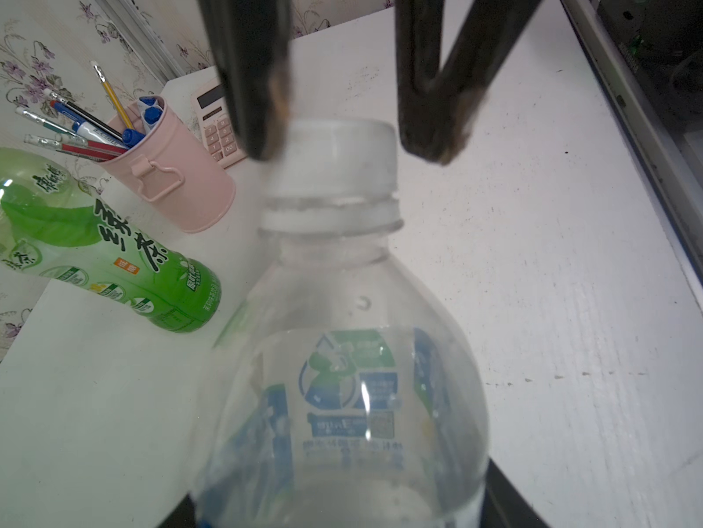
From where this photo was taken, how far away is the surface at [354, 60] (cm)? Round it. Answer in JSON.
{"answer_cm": 44}
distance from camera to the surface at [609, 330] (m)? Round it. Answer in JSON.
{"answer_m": 0.20}
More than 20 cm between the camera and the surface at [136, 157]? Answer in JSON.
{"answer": true}
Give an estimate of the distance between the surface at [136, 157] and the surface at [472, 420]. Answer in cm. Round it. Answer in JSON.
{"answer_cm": 35}
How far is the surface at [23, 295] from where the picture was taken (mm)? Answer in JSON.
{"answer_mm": 421}
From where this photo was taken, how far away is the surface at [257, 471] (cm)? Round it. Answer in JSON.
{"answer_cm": 9}
